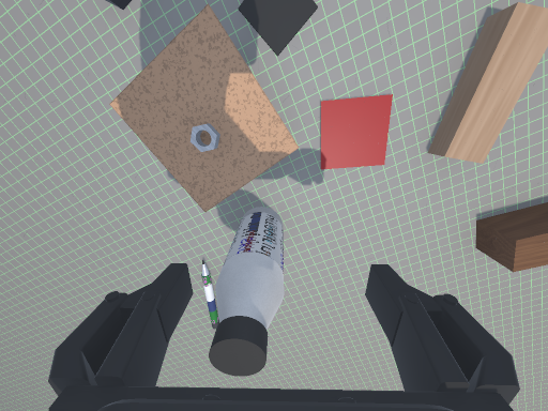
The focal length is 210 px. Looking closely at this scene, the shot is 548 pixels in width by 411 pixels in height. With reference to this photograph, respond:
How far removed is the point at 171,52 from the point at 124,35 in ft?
0.328

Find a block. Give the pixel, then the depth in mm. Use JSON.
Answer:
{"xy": [492, 81], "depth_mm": 161}

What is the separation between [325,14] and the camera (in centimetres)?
16.7

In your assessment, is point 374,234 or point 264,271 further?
point 374,234

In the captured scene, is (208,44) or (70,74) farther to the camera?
(70,74)

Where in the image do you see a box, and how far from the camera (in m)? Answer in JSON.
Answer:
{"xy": [210, 96], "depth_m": 0.133}

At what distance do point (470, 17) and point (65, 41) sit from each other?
339mm

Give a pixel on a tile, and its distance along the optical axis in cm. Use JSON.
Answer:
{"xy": [354, 132], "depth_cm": 19.7}

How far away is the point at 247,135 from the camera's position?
0.462ft

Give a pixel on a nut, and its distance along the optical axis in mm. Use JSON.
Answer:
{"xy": [198, 140], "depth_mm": 138}

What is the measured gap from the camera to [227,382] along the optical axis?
1.181 feet

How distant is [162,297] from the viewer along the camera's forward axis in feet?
0.287

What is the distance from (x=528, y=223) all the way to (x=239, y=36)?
1.066 ft

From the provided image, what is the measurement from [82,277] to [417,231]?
1.422 ft

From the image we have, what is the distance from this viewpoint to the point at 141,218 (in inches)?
9.57

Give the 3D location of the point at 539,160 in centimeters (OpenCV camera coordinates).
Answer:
(26.3, -4.5, 20.4)

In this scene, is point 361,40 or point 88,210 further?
point 88,210

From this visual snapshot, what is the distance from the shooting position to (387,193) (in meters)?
0.222

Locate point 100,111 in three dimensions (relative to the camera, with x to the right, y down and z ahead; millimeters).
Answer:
(-169, -91, 200)

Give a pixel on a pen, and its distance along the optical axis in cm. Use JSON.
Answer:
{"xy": [210, 295], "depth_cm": 27.2}

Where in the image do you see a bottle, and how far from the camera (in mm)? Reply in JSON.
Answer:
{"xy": [248, 293], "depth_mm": 125}

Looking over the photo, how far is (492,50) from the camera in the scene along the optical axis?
6.11 inches

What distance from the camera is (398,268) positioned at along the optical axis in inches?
10.15
